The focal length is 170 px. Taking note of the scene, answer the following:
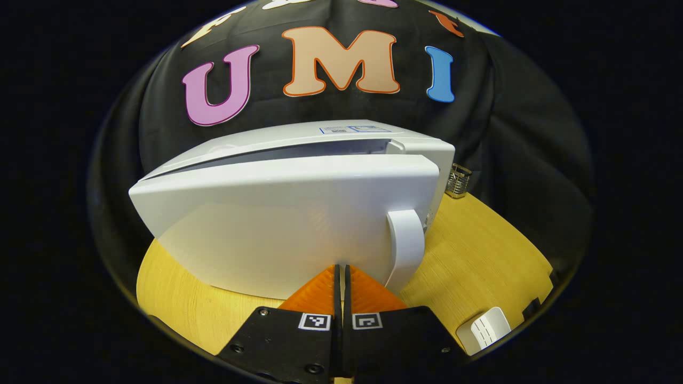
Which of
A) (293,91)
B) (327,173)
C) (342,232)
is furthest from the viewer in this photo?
(293,91)

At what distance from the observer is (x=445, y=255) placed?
10.73 inches

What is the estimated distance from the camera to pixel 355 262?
0.458 ft

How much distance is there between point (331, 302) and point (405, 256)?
0.061m

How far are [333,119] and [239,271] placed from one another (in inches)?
18.56

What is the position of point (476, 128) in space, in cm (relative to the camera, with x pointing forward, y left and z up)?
(53.5, -61.7, 35.1)

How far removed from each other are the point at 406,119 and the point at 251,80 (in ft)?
1.667

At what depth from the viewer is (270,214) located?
10.7 centimetres

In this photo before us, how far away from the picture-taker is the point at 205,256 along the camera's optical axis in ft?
0.429

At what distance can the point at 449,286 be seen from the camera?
21.1 cm

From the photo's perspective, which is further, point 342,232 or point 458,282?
point 458,282

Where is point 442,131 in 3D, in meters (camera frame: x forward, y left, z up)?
(0.529, -0.385, 0.283)

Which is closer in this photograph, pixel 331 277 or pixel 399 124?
pixel 331 277

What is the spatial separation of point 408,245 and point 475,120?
803 millimetres

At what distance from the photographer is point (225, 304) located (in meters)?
0.166

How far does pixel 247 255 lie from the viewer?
12.9 cm

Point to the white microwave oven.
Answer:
(341, 133)

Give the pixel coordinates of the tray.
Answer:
(488, 329)

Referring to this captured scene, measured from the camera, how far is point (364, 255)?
5.33 inches
